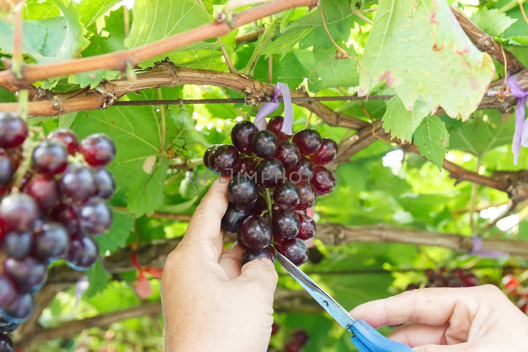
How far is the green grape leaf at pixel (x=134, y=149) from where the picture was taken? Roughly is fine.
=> 56 cm.
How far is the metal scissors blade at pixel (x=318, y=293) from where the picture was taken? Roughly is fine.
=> 44 cm.
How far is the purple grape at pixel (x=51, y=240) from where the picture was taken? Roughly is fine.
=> 31 cm.
